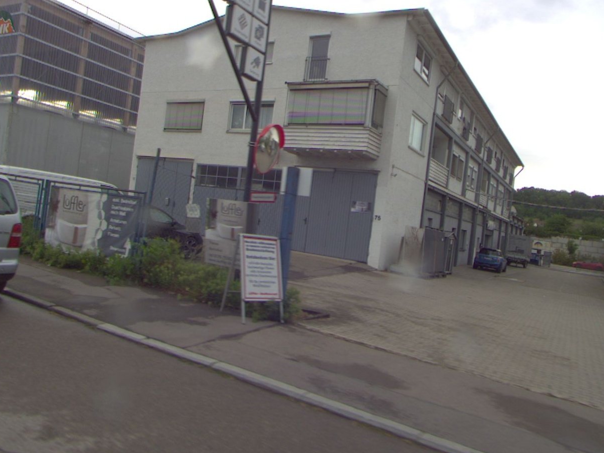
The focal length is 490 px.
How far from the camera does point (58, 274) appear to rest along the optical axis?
844 centimetres

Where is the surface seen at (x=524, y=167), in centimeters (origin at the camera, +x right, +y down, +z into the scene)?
(2259, -579, 5027)

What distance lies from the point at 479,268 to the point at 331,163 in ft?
58.9

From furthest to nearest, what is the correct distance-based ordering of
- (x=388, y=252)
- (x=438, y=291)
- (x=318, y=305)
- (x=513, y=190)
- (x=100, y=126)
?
(x=513, y=190) → (x=100, y=126) → (x=388, y=252) → (x=438, y=291) → (x=318, y=305)

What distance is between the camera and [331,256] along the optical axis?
1977 centimetres

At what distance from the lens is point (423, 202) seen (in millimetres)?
23093

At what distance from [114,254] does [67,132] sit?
27.4 m

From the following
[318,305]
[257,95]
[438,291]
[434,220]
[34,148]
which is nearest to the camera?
[257,95]

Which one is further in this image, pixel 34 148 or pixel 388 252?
pixel 34 148

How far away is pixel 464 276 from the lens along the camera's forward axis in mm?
24664

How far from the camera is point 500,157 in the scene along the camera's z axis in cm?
4111

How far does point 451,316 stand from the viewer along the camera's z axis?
1043 cm

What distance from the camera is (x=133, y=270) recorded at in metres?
8.35

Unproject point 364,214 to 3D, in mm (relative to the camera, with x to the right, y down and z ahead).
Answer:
(2425, -451, 19165)

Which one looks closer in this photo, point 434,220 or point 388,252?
point 388,252

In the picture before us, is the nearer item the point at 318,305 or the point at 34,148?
the point at 318,305

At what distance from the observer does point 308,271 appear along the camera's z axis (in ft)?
51.5

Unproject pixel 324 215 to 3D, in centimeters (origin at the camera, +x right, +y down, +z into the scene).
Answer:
(91, -43, 2001)

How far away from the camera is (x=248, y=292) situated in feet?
21.5

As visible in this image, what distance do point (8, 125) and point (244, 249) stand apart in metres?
28.9

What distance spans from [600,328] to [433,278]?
809 centimetres

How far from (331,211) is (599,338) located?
36.5 feet

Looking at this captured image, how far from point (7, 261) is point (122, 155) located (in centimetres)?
3224
